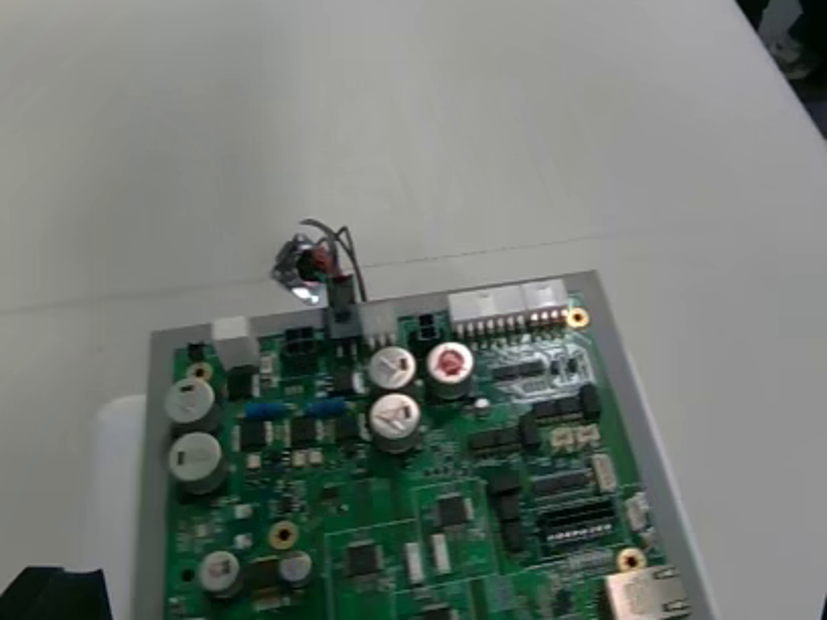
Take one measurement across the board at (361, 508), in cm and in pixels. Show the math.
Physical size ~ 17.1 cm
Edge pixels: (165, 550), (631, 452)
Size in pixels = sqrt((631 - 165)**2 + (550 - 452)**2) = 476 px
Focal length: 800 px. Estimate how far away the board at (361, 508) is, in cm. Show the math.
Depth = focal length * physical size / size in pixels = 800 * 17.1 / 476 = 28.7 cm
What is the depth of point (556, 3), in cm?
73.0
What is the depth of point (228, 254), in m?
0.53
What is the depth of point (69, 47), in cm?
66.2
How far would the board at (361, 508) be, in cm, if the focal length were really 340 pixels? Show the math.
Depth = focal length * physical size / size in pixels = 340 * 17.1 / 476 = 12.2 cm
